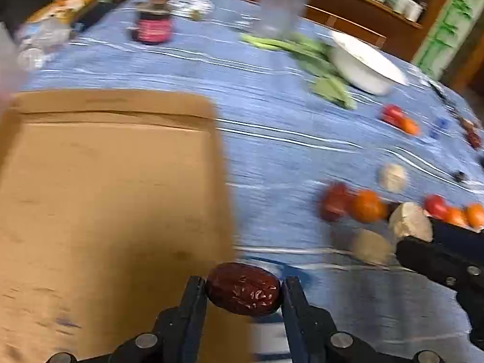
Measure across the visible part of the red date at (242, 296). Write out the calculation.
Physical size ≈ 2.1 cm
Edge pixels: (239, 315), (249, 264)
Size in pixels = √((249 - 239)² + (315 - 264)²) = 52 px
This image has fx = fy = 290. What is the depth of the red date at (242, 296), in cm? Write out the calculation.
Distance = focal length × physical size / size in pixels = 290 × 2.1 / 52 = 11.7 cm
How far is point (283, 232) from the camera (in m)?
0.242
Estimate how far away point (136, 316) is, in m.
0.171
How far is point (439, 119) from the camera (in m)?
0.479
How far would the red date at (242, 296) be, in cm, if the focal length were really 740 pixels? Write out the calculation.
Distance = focal length × physical size / size in pixels = 740 × 2.1 / 52 = 29.9 cm
